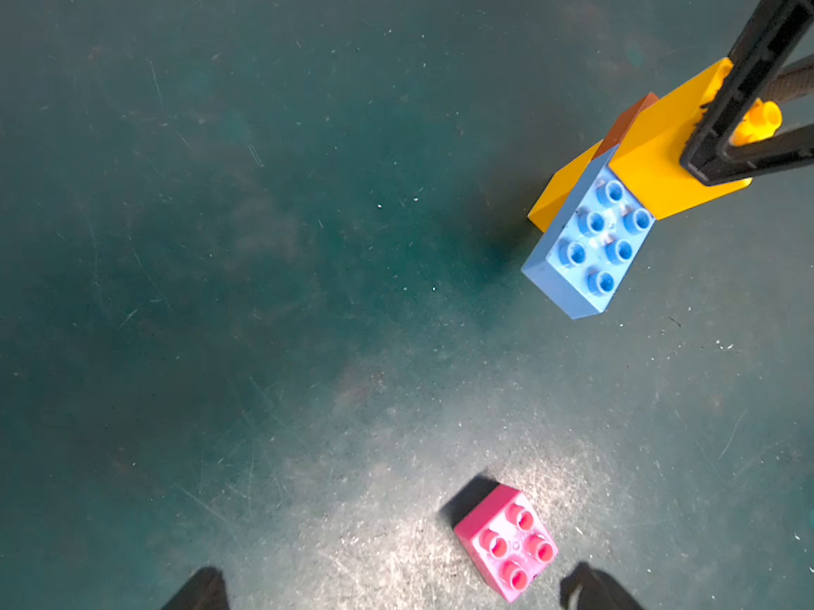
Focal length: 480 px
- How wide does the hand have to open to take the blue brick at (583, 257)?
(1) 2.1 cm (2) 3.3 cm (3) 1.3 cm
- (2)
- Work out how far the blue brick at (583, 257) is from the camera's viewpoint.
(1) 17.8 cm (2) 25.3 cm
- (1)
